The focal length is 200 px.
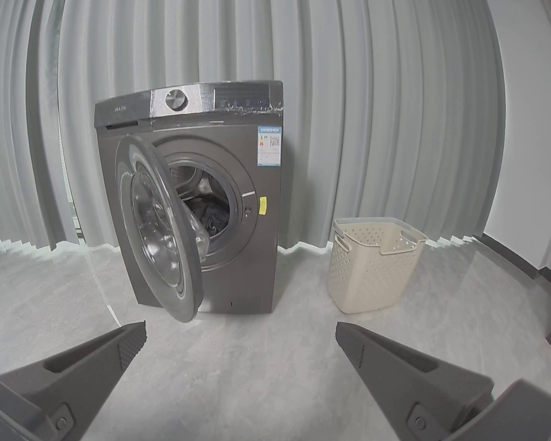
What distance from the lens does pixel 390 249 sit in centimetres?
100.8

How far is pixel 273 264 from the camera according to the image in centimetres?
70.9

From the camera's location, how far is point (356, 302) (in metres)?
0.812

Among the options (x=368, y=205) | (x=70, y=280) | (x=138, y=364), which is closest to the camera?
(x=138, y=364)

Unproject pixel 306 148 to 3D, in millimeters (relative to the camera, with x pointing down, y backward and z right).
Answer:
(-410, -1148, 188)

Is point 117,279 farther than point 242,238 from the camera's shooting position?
Yes

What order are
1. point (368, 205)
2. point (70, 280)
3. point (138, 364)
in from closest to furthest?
point (138, 364) → point (70, 280) → point (368, 205)

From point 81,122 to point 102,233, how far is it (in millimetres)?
788

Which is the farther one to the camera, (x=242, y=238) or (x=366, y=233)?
(x=366, y=233)

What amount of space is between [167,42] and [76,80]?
0.640 meters

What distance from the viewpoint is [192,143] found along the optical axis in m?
0.532

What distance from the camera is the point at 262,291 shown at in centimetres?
74.9

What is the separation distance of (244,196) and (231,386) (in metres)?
0.599

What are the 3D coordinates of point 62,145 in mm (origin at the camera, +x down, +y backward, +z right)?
(-496, -799, -1314)

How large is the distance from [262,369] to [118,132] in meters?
0.896

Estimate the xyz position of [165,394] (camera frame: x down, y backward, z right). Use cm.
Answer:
(53.6, -43.6, -30.7)

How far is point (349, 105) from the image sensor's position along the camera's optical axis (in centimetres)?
106.5

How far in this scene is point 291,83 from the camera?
968mm

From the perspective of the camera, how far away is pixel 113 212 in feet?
1.865

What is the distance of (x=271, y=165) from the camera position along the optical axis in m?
0.582

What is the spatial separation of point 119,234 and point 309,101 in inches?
44.88

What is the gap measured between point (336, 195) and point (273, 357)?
976mm

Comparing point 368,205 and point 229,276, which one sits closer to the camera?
point 229,276
